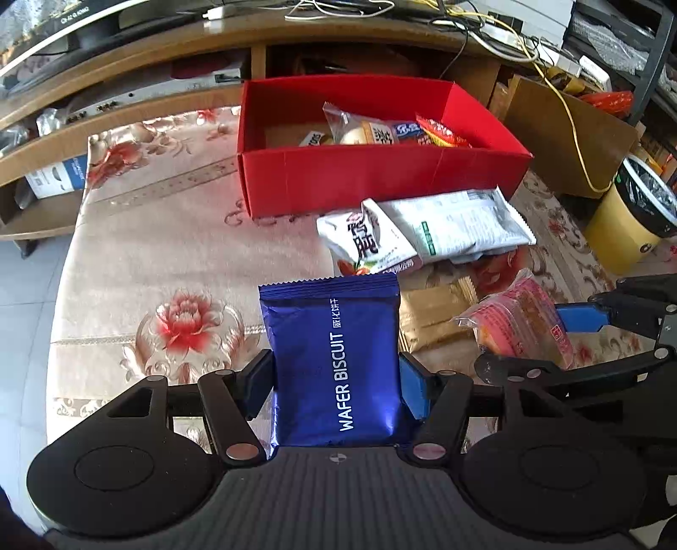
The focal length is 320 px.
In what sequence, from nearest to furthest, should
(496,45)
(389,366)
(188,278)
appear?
(389,366) < (188,278) < (496,45)

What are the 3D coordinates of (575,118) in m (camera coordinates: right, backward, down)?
(0.450, -0.409, -0.315)

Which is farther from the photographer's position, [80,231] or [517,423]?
[80,231]

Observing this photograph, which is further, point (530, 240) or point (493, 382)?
point (530, 240)

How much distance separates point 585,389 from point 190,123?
46.7 centimetres

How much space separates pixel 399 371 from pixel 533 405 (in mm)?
68

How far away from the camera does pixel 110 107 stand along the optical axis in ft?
1.084

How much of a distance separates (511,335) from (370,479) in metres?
0.132

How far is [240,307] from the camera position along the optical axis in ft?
0.716

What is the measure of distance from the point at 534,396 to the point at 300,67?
500mm

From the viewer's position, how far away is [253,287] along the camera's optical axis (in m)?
0.228

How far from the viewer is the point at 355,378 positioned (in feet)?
0.451

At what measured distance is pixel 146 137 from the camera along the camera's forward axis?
1.116 feet

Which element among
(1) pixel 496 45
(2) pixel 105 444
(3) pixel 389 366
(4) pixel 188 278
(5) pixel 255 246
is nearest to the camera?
(2) pixel 105 444

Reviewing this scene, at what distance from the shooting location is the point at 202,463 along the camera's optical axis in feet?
0.179

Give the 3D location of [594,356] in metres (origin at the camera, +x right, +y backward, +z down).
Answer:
(0.239, -0.217, 0.067)

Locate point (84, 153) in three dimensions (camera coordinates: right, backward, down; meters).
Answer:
(-0.391, -0.338, -0.204)

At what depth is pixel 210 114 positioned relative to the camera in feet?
1.143

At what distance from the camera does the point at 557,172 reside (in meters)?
0.522

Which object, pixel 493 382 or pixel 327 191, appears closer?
pixel 493 382

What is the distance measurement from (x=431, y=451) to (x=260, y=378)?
7.6 cm

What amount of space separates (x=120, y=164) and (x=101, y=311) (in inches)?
8.65

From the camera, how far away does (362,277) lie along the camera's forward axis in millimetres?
166
